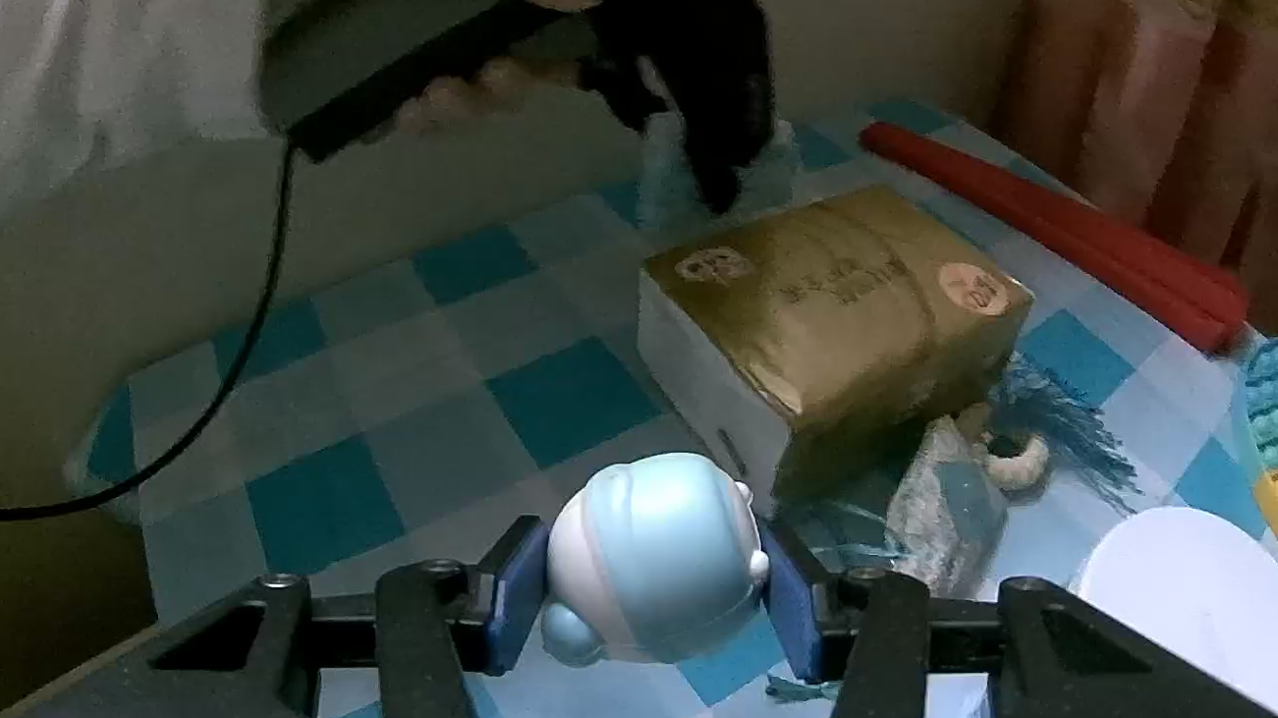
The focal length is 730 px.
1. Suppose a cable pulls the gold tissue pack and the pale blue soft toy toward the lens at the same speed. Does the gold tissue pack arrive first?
no
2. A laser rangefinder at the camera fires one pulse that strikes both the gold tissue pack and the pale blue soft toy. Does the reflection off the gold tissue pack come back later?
yes
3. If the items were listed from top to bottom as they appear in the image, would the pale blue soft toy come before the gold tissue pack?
no
